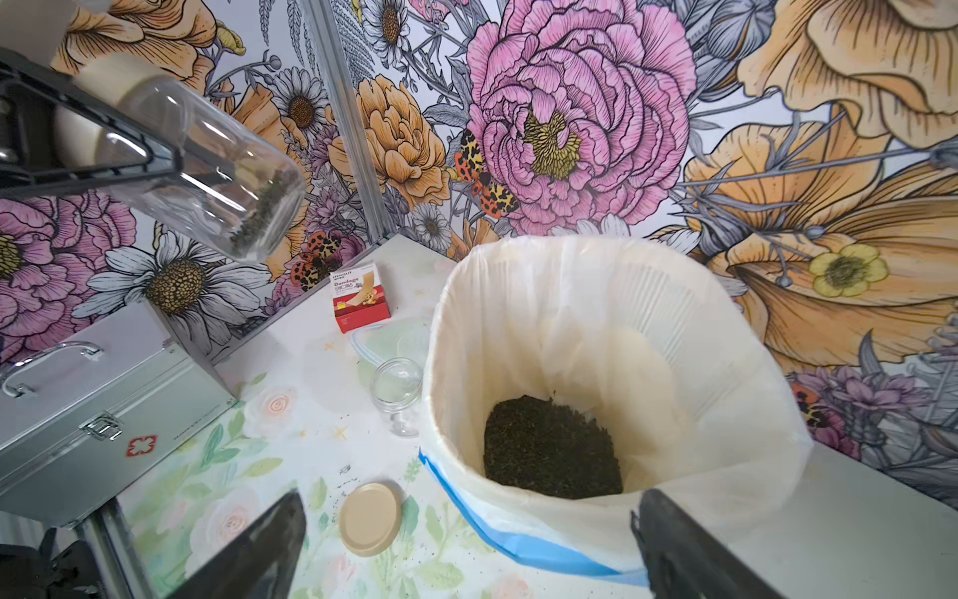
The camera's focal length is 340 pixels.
**what's the x/y/z offset of the lid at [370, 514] from the fingertips in m? camera axes: x right, y down, z forward**
(-0.134, 0.202, 0.355)

**Compute the offset of the jar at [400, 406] from the fingertips (where they meet when closed) in the camera frame, x right, y down, z forward, in m.**
(-0.098, 0.073, 0.378)

